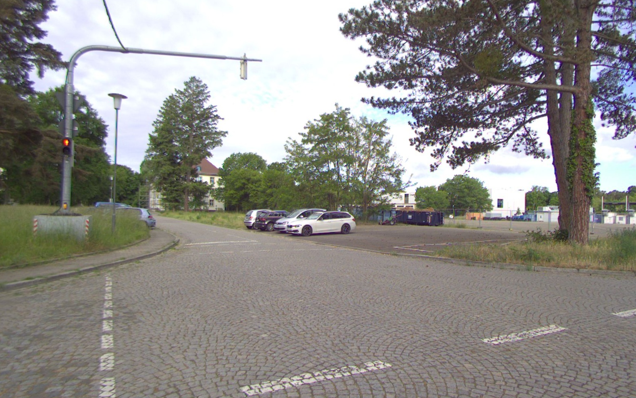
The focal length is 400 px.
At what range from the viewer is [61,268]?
9285 millimetres

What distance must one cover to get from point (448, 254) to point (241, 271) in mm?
6960

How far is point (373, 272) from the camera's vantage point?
30.4 feet

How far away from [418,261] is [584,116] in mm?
8903

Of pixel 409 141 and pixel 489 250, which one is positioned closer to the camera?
pixel 489 250

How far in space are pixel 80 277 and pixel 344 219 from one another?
18333mm

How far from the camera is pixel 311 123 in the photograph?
1471 inches

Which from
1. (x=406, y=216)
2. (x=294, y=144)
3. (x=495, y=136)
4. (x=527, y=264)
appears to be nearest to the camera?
(x=527, y=264)

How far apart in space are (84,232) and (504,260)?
12811mm

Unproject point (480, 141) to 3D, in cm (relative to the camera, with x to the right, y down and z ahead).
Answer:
(841, -287, 2032)

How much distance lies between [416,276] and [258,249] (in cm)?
658

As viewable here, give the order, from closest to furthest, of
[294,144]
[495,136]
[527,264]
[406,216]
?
[527,264]
[495,136]
[294,144]
[406,216]

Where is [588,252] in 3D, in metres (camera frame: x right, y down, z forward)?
(8.58, 1.62, 12.33)

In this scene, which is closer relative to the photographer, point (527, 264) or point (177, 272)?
point (177, 272)

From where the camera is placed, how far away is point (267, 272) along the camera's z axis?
9.25 meters

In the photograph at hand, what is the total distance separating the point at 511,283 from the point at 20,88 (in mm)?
31024

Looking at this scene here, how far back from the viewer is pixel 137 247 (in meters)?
13.7

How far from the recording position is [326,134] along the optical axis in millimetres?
34880

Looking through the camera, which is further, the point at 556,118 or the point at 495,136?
the point at 495,136

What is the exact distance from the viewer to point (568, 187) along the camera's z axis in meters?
15.2

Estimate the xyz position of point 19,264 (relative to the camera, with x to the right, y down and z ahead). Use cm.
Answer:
(-702, 150, 952)

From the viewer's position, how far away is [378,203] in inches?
1499

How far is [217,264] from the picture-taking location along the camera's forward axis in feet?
34.5
